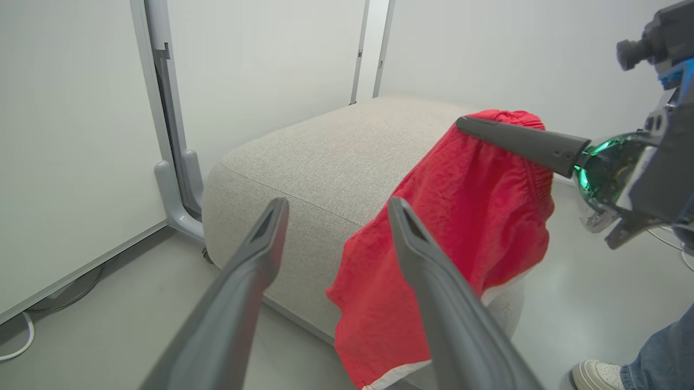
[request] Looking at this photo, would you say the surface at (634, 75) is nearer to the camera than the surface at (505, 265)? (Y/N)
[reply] N
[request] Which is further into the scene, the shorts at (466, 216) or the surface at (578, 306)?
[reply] The surface at (578, 306) is deeper.
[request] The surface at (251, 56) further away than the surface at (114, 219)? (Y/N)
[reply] Y
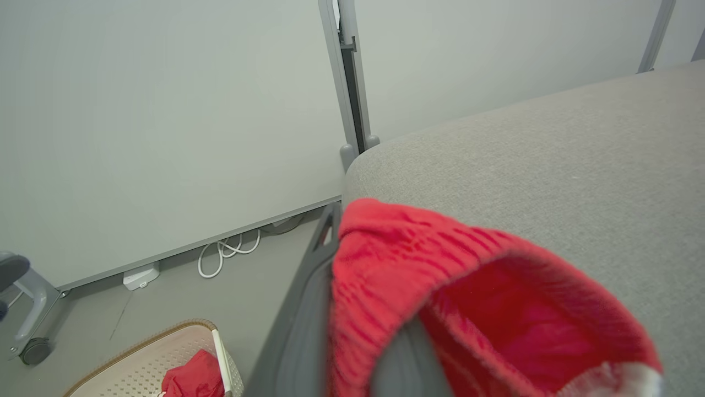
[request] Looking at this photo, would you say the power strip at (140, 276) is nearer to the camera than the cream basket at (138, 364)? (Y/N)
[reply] N
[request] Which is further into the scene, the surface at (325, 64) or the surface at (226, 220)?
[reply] The surface at (226, 220) is deeper.
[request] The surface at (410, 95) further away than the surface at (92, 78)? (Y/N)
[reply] Y
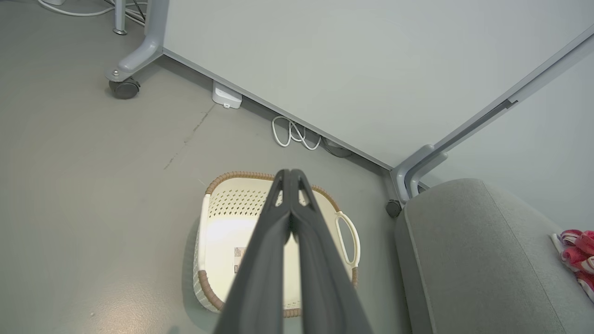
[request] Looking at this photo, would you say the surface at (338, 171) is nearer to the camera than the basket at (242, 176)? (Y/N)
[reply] N
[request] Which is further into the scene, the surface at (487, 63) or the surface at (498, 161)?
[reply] The surface at (498, 161) is deeper.
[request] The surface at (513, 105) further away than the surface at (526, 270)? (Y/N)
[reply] Y
